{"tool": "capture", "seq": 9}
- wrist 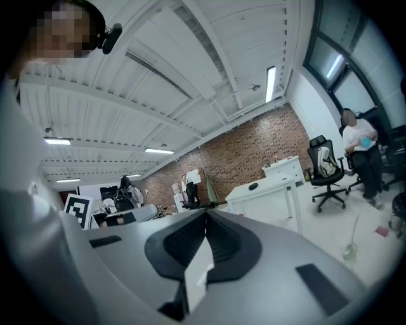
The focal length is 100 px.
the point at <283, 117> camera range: 234 cm
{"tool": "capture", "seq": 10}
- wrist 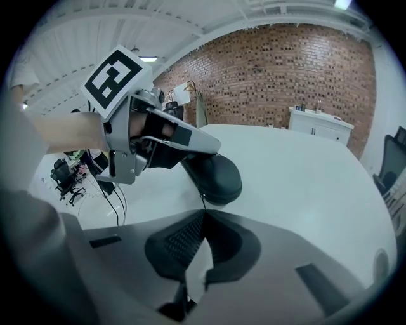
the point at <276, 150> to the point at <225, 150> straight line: 16 cm
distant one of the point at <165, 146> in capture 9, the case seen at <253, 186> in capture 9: the point at <165, 146> in capture 9
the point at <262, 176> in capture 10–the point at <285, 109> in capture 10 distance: 195 cm
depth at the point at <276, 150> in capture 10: 24 cm
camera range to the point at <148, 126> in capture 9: 230 cm
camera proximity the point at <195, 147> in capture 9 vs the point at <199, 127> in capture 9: the point at <199, 127> in capture 9
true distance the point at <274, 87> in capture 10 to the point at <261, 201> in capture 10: 205 cm
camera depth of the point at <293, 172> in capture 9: 190 cm
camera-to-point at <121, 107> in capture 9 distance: 130 cm
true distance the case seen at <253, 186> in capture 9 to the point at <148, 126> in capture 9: 277 cm
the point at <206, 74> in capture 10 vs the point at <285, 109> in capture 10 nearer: the point at <285, 109> in capture 10
